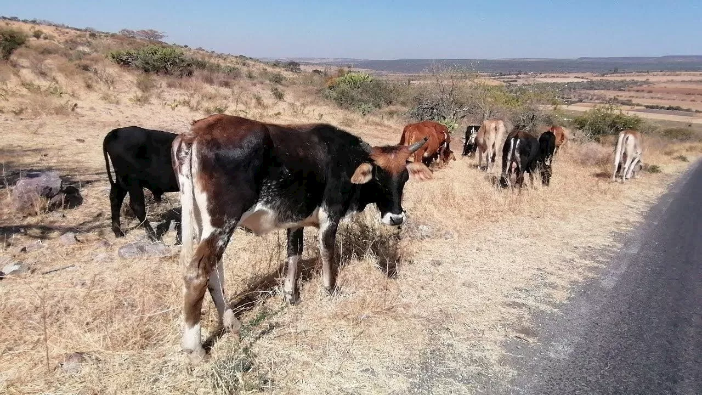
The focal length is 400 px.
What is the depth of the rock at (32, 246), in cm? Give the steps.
Opposite edges: (20, 251), (43, 242)
Real size: about 30.2 cm
Apparent size = sqrt((43 - 20)^2 + (251 - 242)^2) = 25 px
Depth = focal length * real size / apparent size = 400 * 30.2 / 25 = 483.2 cm
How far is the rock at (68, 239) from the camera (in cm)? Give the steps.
Opposite edges: (60, 240), (77, 238)
Real size: about 22.8 cm
Apparent size = sqrt((77 - 60)^2 + (240 - 238)^2) = 17 px
Depth = focal length * real size / apparent size = 400 * 22.8 / 17 = 536.5 cm
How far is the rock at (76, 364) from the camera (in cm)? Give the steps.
Opposite edges: (60, 362), (87, 362)
Real size: about 18.7 cm
Apparent size = 87 - 60 = 27 px
Depth = focal length * real size / apparent size = 400 * 18.7 / 27 = 277.0 cm
